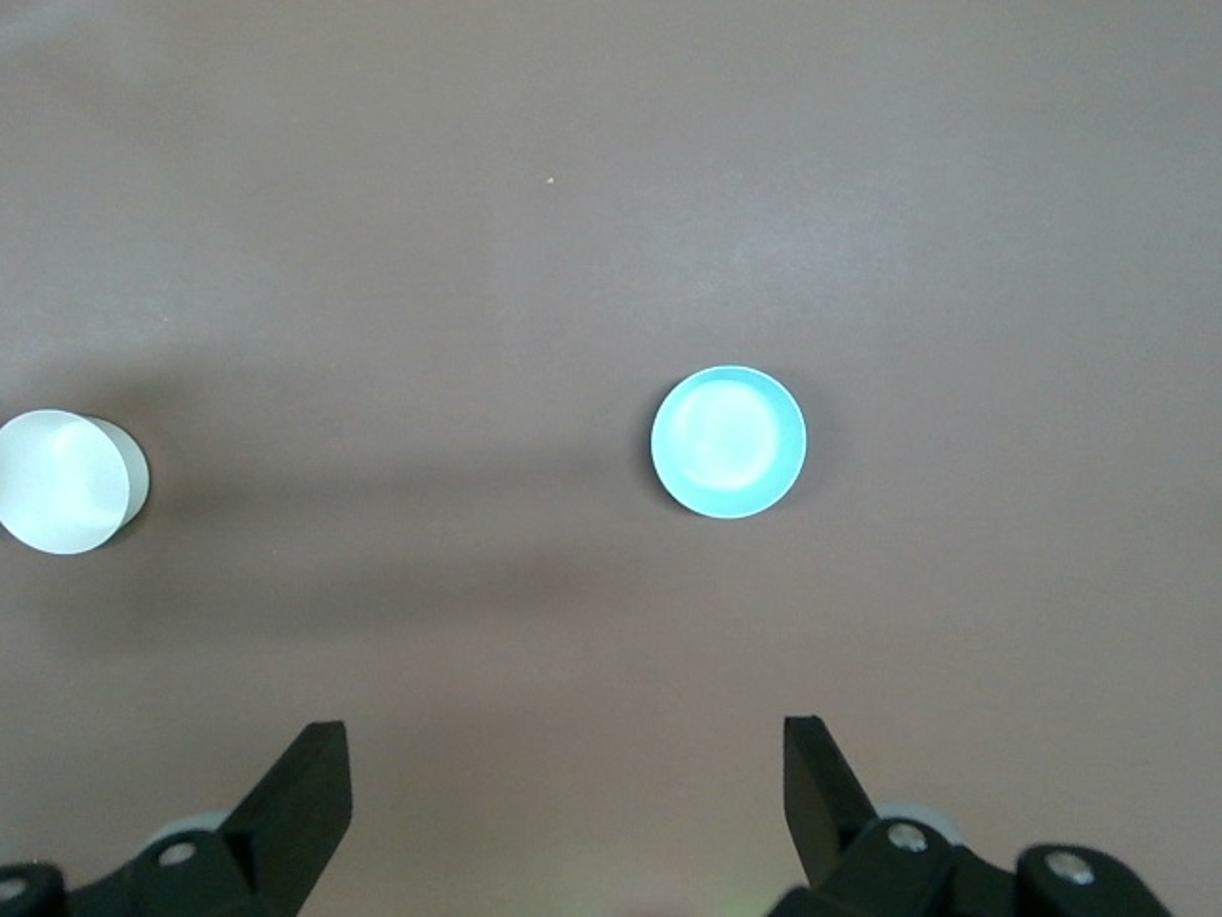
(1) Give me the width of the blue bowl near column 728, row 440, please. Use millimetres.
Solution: 123
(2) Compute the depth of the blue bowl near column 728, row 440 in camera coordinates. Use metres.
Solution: 0.613
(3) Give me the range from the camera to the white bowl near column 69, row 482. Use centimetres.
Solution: 59.8
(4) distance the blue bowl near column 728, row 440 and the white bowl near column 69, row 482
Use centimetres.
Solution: 54.1
